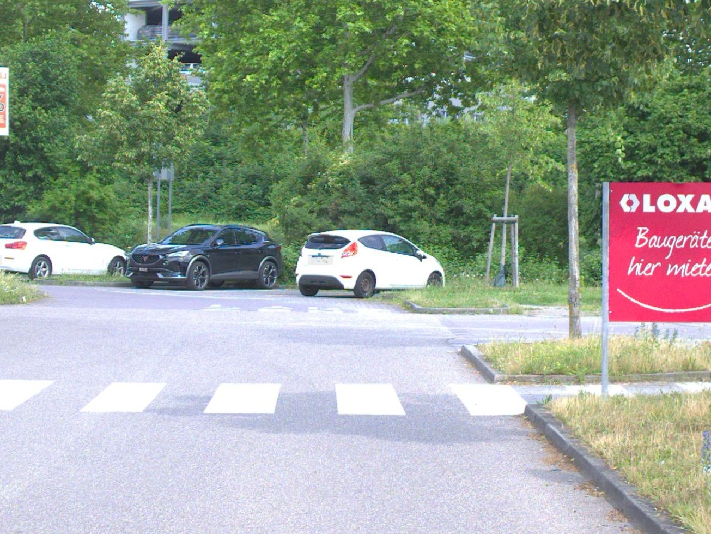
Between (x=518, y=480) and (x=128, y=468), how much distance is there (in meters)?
2.29

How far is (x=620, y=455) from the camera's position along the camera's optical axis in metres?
11.0

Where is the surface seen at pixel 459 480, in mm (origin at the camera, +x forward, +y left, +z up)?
(10829, -602, -1224)

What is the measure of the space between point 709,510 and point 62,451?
474 cm

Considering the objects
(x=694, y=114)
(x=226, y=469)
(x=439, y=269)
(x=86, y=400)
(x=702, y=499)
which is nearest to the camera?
(x=702, y=499)

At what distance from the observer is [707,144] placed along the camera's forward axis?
43459 mm

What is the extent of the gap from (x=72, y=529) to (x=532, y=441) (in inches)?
176

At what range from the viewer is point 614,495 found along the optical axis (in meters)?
10.3

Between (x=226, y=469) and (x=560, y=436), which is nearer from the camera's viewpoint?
(x=226, y=469)

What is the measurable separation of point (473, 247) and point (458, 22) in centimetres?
981

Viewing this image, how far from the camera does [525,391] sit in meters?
16.0

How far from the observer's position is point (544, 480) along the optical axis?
10.8m

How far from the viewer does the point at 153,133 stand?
45.6 meters

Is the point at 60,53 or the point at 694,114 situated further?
the point at 60,53

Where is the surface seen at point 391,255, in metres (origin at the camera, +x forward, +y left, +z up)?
(39.62, -0.77, 0.24)

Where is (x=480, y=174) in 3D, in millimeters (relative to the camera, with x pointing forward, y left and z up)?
(48617, -3258, 2377)

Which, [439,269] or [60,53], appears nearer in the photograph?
[439,269]

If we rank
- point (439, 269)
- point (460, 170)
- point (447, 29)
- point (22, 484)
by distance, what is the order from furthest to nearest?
point (447, 29), point (460, 170), point (439, 269), point (22, 484)

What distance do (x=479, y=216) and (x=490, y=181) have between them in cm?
97

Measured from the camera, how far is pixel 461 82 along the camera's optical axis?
62.5 m

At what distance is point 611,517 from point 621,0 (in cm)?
329

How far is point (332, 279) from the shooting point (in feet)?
130

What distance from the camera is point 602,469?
1080 cm
